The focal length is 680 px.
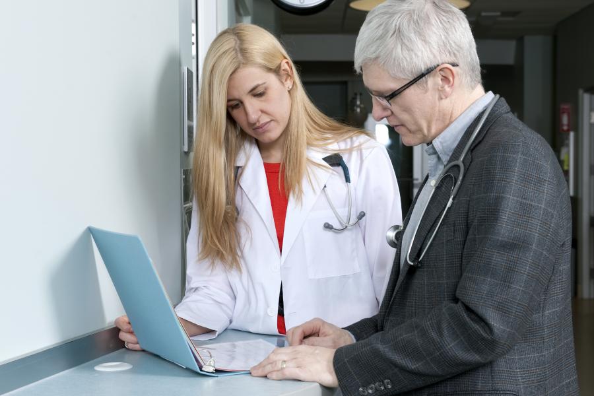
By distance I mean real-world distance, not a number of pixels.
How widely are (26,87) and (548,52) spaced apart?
8.93m

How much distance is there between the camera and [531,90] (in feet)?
29.6

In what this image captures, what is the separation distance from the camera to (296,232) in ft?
5.80

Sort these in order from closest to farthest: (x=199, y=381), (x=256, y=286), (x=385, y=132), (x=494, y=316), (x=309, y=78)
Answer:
(x=494, y=316)
(x=199, y=381)
(x=256, y=286)
(x=385, y=132)
(x=309, y=78)

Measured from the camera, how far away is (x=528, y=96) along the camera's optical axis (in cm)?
903

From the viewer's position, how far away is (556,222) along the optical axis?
109 cm

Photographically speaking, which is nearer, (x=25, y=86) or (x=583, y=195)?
(x=25, y=86)

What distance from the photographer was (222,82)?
1752mm

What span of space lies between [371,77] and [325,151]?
1.99ft

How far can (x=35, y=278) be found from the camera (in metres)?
1.25

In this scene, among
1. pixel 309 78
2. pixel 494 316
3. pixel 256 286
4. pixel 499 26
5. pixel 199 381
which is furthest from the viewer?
pixel 309 78

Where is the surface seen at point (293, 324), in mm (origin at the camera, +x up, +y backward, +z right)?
(-322, -1728, -9)

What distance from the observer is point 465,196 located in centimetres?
114

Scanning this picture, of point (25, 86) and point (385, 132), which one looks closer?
point (25, 86)

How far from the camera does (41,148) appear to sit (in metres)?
1.27

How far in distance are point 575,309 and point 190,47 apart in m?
6.01

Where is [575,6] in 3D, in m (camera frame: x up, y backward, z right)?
(2.13, -7.58, 3.11)

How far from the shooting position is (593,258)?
770 centimetres

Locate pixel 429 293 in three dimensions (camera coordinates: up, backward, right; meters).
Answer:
(-0.17, -1.20, 0.23)

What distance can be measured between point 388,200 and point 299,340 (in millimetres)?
513

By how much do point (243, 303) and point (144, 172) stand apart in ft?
1.40

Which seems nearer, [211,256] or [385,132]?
[211,256]

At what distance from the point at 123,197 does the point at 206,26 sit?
1408mm
